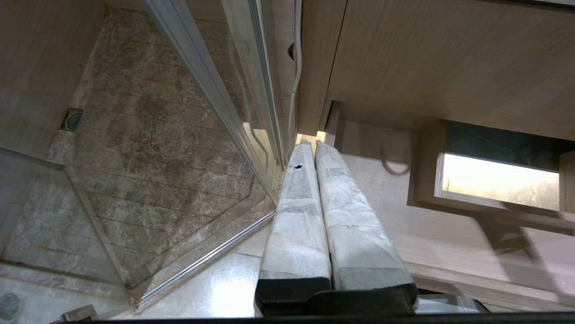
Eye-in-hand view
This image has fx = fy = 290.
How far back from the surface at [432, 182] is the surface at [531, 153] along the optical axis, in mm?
About 143 mm
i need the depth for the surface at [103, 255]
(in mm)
About 924 mm
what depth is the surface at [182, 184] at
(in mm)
About 1014 mm
